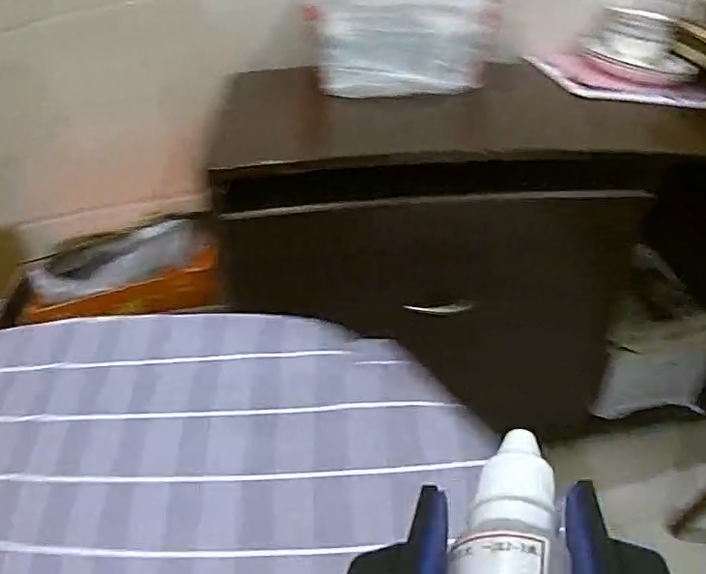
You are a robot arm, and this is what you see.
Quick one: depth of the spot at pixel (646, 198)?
Its depth is about 71.2 cm.
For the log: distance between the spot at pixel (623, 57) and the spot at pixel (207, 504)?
Somewhere around 99.9 cm.
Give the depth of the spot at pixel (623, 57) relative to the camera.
Approximately 92.2 cm.
